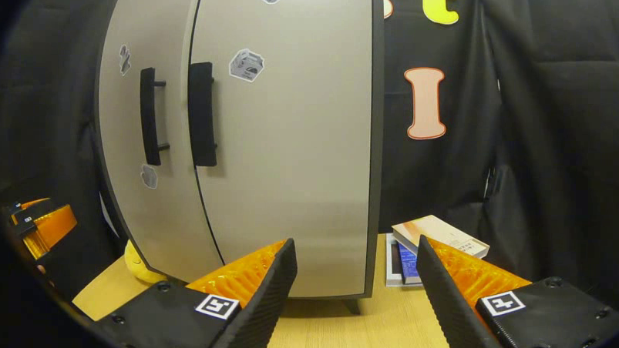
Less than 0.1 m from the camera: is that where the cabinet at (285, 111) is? nope
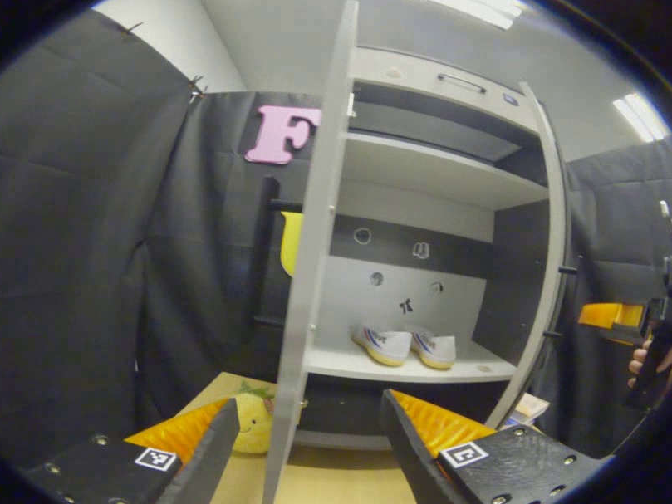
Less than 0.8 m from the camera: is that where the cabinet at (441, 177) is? yep
